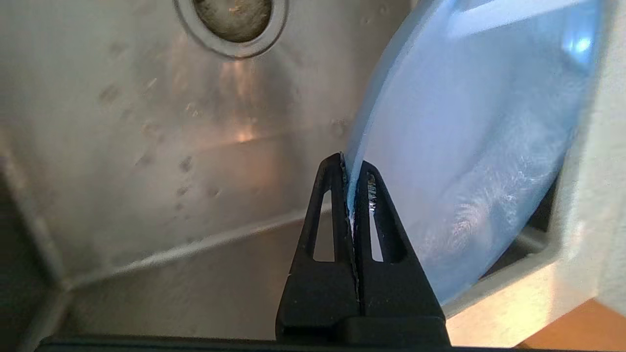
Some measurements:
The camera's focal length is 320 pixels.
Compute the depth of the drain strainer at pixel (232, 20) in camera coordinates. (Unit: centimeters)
34.9

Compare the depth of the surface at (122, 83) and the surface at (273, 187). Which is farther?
surface at (273, 187)

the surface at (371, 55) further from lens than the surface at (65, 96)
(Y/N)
Y

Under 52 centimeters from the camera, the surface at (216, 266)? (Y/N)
Y

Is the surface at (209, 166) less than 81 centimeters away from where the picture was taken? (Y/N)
Y

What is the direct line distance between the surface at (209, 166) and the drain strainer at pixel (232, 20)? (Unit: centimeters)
16.5

